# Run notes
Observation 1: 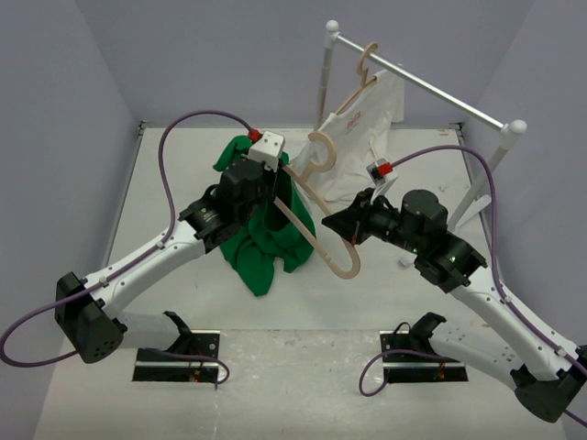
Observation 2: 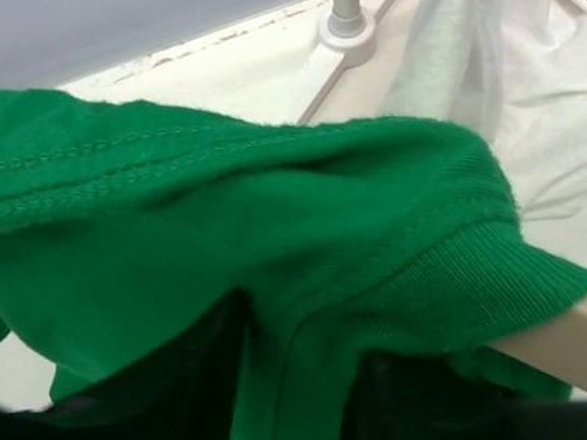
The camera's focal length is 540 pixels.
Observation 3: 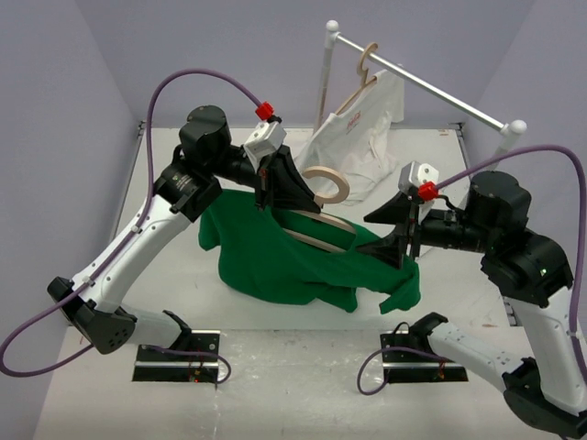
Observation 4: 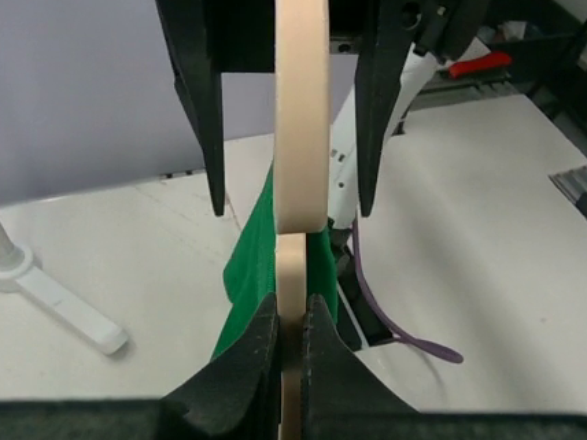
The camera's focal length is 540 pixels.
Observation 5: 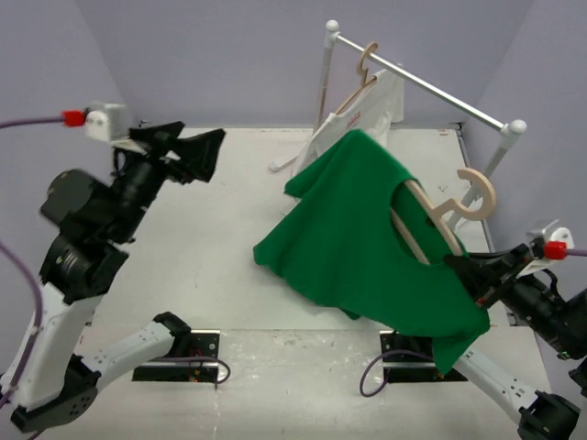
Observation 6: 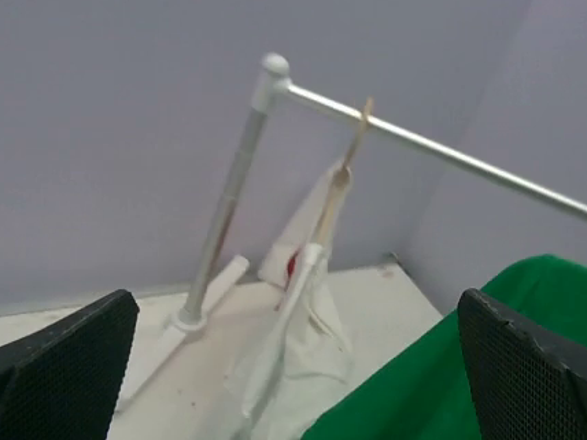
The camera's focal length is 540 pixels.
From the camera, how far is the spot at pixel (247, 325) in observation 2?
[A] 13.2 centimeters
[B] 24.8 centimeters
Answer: A
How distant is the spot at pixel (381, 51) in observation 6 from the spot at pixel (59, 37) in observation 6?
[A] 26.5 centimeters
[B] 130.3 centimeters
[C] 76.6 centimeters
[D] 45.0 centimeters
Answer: D
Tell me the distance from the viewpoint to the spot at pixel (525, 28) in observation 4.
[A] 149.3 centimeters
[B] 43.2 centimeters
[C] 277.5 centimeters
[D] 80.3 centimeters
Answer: C
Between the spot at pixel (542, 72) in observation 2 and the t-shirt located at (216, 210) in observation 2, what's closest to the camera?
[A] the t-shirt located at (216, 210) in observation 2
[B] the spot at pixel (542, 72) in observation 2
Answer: A
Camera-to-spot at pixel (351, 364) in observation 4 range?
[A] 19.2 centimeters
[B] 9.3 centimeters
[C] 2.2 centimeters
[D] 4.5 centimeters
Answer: B
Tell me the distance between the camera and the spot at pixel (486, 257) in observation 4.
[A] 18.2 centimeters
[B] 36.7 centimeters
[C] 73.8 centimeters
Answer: C
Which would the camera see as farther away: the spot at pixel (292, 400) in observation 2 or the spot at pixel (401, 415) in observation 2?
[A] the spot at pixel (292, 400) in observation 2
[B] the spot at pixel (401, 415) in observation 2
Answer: A
